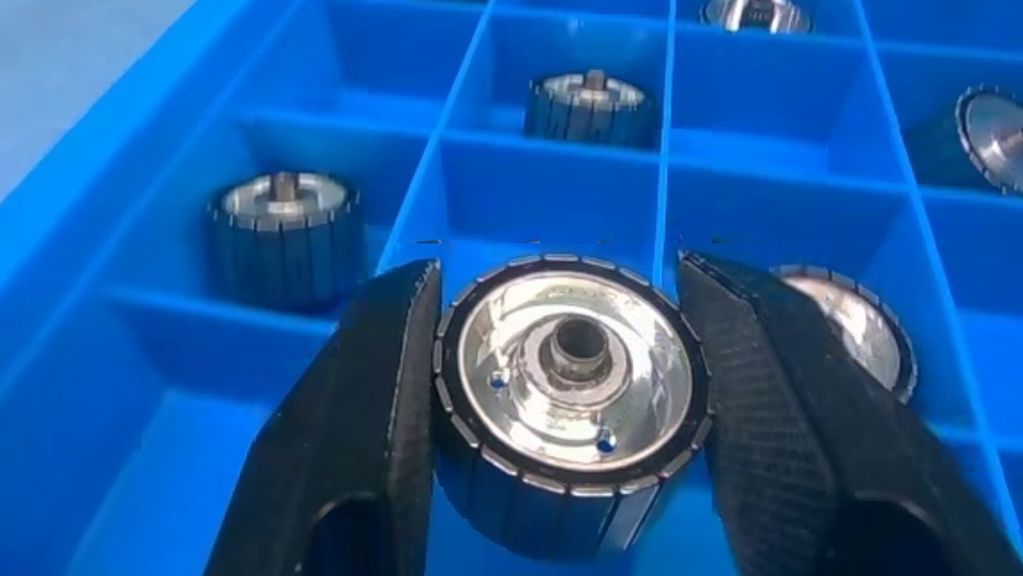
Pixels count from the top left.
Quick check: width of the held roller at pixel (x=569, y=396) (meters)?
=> About 0.034 meters
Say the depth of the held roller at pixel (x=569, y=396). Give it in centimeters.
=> About 8.9 centimeters
